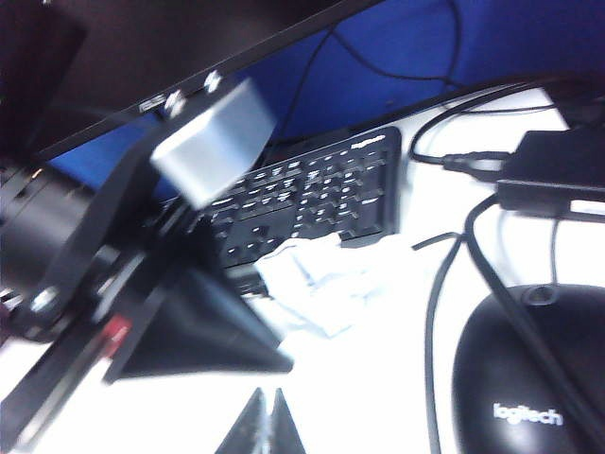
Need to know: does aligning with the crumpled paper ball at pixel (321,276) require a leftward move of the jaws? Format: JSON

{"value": false}

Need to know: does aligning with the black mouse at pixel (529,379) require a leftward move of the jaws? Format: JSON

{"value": false}

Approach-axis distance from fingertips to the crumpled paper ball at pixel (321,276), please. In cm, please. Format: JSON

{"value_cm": 12.5}

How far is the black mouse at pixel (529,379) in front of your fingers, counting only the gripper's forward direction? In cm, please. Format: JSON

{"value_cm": 3.8}

